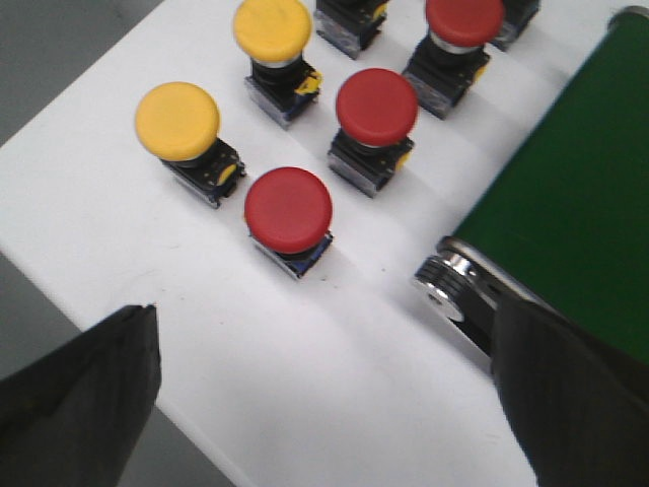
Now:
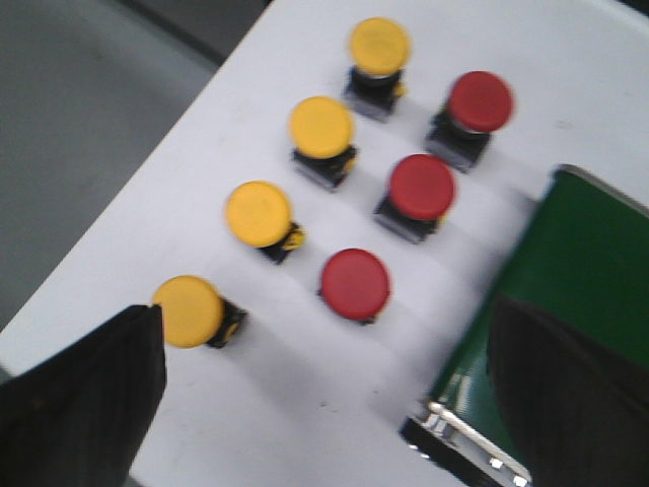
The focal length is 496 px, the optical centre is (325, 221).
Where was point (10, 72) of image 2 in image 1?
[28, 23]
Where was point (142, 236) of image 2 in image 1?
[138, 86]
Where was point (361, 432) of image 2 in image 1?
[364, 310]
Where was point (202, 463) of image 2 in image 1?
[180, 327]
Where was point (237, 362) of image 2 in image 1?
[231, 225]
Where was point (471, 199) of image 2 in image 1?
[507, 78]
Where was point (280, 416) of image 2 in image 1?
[273, 285]
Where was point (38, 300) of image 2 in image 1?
[15, 140]
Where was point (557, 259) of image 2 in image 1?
[612, 101]
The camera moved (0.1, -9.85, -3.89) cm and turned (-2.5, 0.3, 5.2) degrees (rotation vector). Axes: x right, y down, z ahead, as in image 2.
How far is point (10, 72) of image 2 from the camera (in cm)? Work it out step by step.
In image 1: (28, 23)
Lens distortion: small
With the camera's turn undone = (28, 23) rotated by (2.5, -0.3, -5.2) degrees = (1, 25)
Shift in y = 25 − 72 = -47 px
Pixels from centre = 25 − 221 = -196 px
Depth = (focal length × move down − pixels from centre × move ahead) ÷ shift = (496 × (-9.85) − (-196) × (-3.89)) ÷ (-47) = (-4885.6 − 762.44) ÷ (-47) = -5648.04 ÷ (-47) = 120.2 cm
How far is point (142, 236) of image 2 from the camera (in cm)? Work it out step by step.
In image 1: (138, 86)
Lens distortion: small
With the camera's turn undone = (138, 86) rotated by (2.5, -0.3, -5.2) degrees = (120, 80)
Shift in y = 80 − 236 = -156 px
Pixels from centre = 80 − 221 = -141 px
Depth = (focal length × move down − pixels from centre × move ahead) ÷ shift = (496 × (-9.85) − (-141) × (-3.89)) ÷ (-156) = (-4885.6 − 548.49) ÷ (-156) = -5434.09 ÷ (-156) = 34.8 cm
